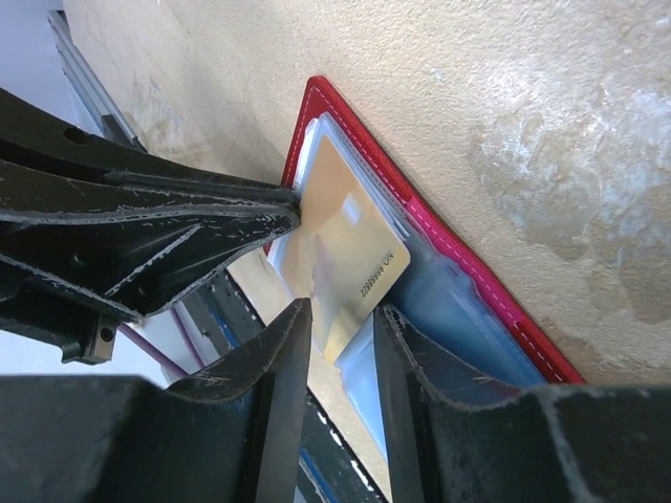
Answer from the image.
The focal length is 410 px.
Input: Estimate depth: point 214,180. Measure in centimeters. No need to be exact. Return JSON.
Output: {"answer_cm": 15}
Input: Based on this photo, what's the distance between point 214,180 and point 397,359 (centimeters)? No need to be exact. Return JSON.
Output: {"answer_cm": 10}
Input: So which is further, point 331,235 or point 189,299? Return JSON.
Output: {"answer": "point 189,299"}
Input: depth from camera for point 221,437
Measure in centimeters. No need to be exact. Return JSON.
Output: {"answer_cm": 5}
